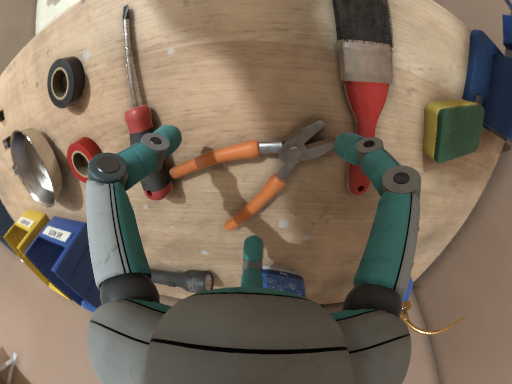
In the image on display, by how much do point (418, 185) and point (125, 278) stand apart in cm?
12.4

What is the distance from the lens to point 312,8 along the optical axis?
0.11 meters

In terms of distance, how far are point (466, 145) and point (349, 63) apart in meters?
0.18

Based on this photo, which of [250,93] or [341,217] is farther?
[341,217]

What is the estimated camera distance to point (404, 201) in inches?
2.69

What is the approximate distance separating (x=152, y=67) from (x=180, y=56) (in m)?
0.03

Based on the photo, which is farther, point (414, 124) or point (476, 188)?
point (476, 188)

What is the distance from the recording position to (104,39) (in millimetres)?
115

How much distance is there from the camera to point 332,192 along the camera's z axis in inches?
8.73

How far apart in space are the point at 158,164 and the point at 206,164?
2.96 inches

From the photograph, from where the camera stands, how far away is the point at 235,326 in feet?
0.08

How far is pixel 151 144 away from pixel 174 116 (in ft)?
0.27

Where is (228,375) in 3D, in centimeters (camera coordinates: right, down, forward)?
(-0.4, 2.4, 1.8)

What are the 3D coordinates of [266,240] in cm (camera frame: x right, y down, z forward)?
(1.5, 6.9, 27.5)

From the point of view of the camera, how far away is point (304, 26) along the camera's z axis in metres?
0.12

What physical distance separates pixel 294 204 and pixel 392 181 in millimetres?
157

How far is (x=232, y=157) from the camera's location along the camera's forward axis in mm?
184

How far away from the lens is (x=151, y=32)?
0.394 ft

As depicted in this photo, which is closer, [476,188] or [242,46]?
[242,46]

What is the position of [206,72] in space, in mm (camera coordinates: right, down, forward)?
(-44, -106, 148)

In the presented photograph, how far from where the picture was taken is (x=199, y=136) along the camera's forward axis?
186 millimetres

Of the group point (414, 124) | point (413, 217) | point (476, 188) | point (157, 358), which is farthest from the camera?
point (476, 188)

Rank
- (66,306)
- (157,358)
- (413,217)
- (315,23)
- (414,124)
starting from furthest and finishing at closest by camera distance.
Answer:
(66,306)
(414,124)
(315,23)
(413,217)
(157,358)
